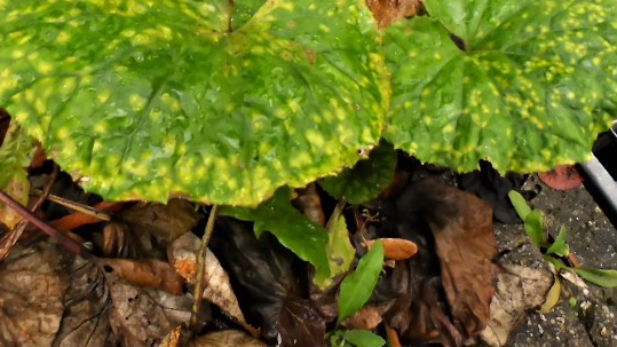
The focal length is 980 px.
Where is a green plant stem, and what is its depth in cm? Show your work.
Position in the image: (202, 267)
Endpoints: (191, 328), (213, 205)
Size in the image = √((213 − 191)² + (328 − 205)²) = 125 px
True size ≈ 5.6 cm
Depth = focal length × true size ÷ size in the image = 980 × 5.6 ÷ 125 = 43.9 cm
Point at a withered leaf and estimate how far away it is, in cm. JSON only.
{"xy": [441, 265], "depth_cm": 46.9}
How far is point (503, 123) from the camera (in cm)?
42.0
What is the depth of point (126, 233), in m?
0.453
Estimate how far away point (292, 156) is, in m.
0.367
